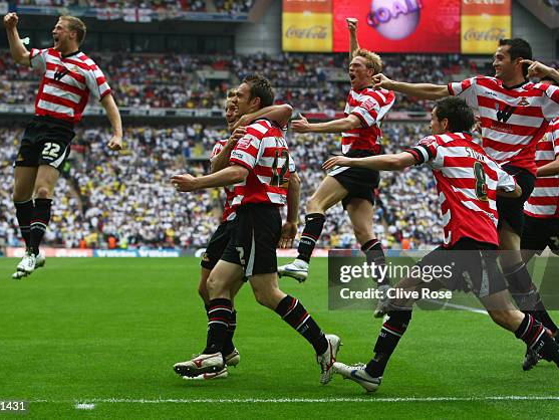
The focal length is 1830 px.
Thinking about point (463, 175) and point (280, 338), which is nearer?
point (463, 175)

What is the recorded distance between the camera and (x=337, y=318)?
27488 millimetres

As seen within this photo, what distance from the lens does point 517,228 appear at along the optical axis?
1616 centimetres

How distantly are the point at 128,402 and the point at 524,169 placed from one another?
4939 mm

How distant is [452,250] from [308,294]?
23567 mm

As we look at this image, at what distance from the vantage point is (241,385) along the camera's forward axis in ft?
49.9

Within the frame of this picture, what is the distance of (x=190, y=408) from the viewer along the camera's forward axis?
12.9 meters

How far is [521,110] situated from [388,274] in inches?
183

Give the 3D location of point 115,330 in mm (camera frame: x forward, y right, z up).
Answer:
(23930, -2143, -1571)

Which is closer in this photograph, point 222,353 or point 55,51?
point 222,353

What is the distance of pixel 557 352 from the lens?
1387 centimetres

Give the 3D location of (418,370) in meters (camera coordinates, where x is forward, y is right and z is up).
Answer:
(16.68, 1.27, -1.46)

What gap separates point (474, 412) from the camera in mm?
12630

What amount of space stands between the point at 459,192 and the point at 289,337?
876cm

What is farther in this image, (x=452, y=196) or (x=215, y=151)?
(x=215, y=151)

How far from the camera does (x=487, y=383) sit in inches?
599

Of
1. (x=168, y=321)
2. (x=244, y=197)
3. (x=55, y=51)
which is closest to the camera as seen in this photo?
(x=244, y=197)

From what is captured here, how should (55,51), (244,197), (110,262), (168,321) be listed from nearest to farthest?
1. (244,197)
2. (55,51)
3. (168,321)
4. (110,262)

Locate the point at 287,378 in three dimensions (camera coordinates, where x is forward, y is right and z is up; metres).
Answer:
(15.91, 0.07, -1.46)

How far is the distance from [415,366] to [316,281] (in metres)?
28.5

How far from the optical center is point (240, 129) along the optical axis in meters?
15.0

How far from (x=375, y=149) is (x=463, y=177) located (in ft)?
21.9

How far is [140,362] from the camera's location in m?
17.8
